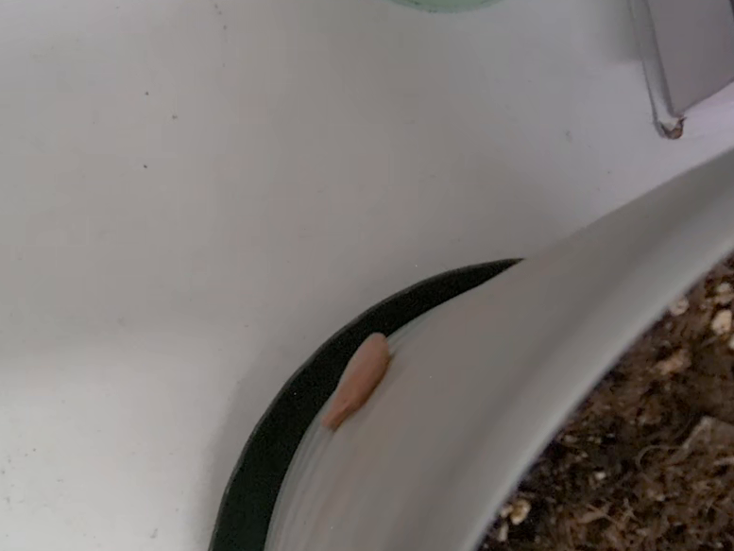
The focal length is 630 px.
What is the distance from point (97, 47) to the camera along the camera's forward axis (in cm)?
22.9

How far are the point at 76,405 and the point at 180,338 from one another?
0.043 m

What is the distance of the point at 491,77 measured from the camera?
0.253 m

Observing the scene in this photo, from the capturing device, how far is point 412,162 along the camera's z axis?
244mm

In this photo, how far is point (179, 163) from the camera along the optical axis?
0.229m

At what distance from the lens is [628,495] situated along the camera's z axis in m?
0.160

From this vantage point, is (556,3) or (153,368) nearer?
(153,368)

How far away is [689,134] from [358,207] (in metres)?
0.127

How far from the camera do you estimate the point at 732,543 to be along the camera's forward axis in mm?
160

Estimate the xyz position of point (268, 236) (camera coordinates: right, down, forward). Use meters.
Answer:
(-0.037, -0.012, 0.231)

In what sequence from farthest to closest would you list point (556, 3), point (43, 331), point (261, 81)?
point (556, 3) > point (261, 81) > point (43, 331)

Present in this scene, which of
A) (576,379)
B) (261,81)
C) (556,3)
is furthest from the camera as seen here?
(556,3)

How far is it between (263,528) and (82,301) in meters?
0.099

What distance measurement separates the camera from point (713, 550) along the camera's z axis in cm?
16.0

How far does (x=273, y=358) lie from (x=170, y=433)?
45 mm

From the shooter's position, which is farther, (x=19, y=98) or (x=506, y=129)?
(x=506, y=129)

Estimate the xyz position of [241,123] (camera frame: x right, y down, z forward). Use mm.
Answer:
(-46, -50, 235)

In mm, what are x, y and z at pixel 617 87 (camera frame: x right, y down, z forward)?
(90, -62, 261)

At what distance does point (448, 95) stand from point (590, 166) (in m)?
0.058

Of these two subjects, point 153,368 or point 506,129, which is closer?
point 153,368

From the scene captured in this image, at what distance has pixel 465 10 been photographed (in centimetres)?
25.4

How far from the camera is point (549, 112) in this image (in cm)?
25.5

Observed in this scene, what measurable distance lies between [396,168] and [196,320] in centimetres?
8.9
